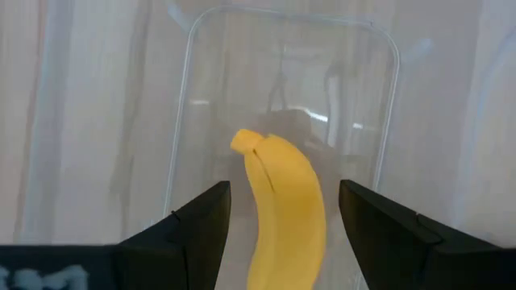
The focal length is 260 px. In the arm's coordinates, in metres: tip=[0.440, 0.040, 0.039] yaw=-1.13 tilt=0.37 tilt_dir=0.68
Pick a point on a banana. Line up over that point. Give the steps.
Banana: pixel (291, 242)
Going straight down, the gripper lands at: (284, 188)
Offset right in the picture ≈ 0.003 m
Offset up in the picture ≈ -0.024 m
Picture right, in the arm's axes = (cos(yaw), sin(yaw)) = (cos(-1.13), sin(-1.13)) = (0.427, -0.904)
Picture up, in the arm's axes = (-sin(yaw), cos(yaw)) = (0.904, 0.427)
Move = offset right × picture right + offset up × picture up = 0.003 × (0.427, -0.904) + (-0.024) × (0.904, 0.427) = (-0.020, -0.013) m
Goal = tip + move = (0.440, 0.040) + (-0.020, -0.013) = (0.420, 0.027) m
Length of the move = √((-0.020)² + (-0.013)²) = 0.024 m
Already lined up (within 0.02 m)? 0.024 ≥ 0.02, so no
